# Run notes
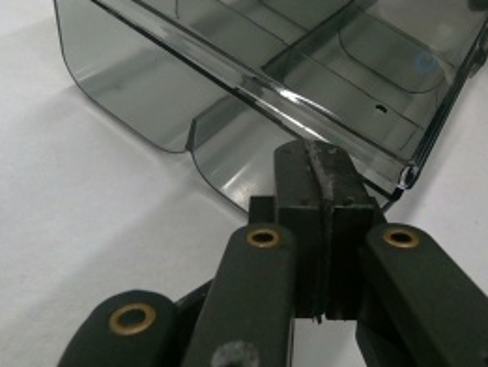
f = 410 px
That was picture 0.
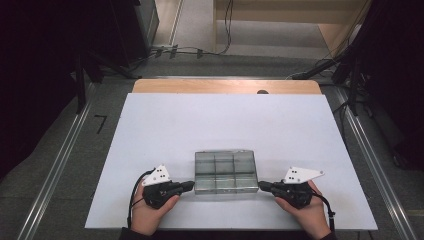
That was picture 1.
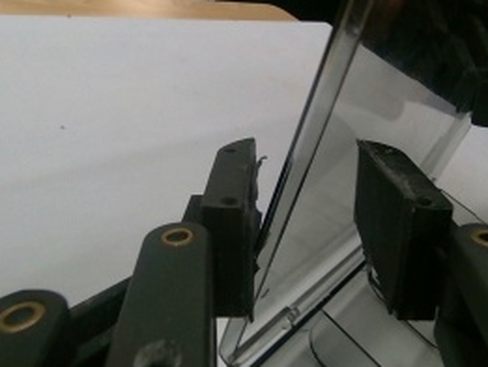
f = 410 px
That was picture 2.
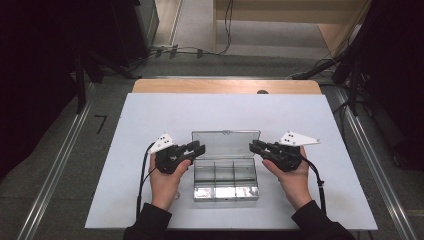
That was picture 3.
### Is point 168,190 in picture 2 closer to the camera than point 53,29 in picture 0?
No

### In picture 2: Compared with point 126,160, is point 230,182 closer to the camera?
Yes

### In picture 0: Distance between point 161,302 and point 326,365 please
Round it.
Roughly 7cm

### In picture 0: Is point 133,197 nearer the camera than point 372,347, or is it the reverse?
Point 372,347

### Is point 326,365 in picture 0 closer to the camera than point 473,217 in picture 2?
Yes

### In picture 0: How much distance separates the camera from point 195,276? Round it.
Roughly 12cm

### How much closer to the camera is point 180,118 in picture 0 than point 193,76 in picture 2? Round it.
21cm

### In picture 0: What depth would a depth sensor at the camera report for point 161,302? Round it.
Roughly 6cm

